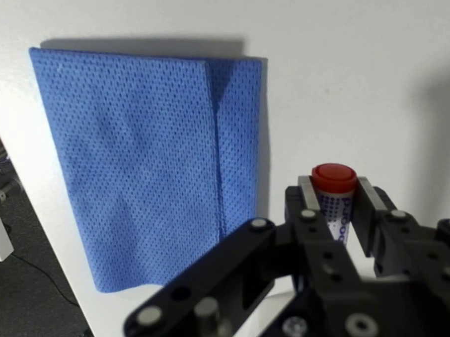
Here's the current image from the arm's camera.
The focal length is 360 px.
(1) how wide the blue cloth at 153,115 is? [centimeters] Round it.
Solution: 13 cm
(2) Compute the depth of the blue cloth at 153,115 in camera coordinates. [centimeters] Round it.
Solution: 22 cm
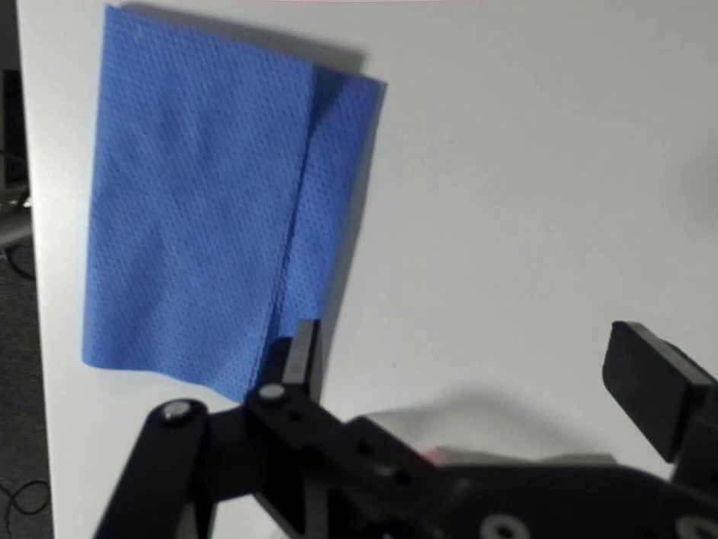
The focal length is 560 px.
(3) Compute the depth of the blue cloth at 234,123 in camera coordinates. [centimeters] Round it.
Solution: 27 cm
